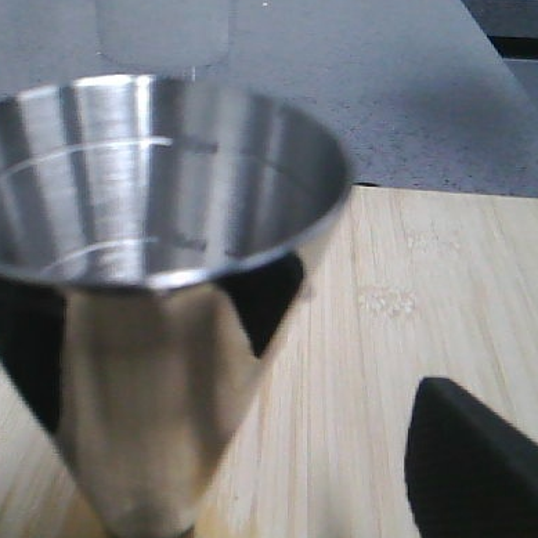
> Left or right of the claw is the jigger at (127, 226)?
The jigger at (127, 226)? left.
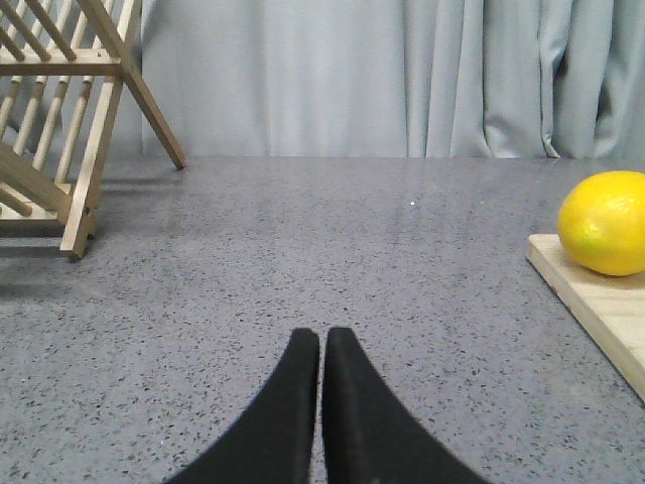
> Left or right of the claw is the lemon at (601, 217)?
The lemon at (601, 217)? right.
